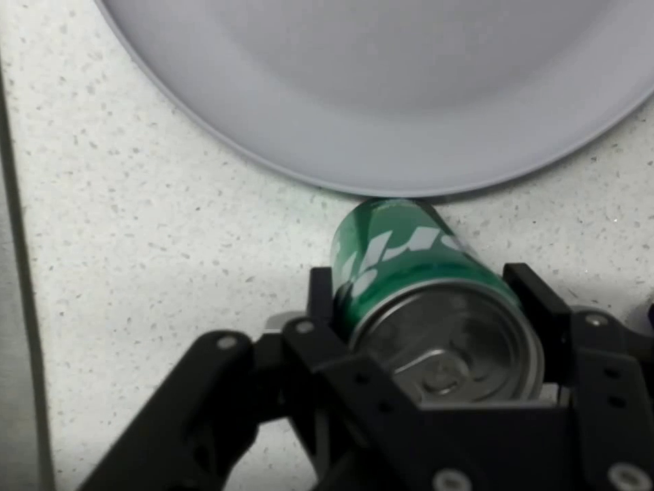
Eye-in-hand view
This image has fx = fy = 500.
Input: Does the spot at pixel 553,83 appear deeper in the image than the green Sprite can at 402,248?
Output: Yes.
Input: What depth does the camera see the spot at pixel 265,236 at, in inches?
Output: Around 9.1in.
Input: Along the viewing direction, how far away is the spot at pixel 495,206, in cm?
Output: About 22.5cm from the camera.
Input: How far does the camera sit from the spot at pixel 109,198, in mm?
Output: That's 228mm.
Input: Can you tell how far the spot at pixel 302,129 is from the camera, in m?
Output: Close to 0.210m.
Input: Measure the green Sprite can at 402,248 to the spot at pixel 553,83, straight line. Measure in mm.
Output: It comes to 109mm.
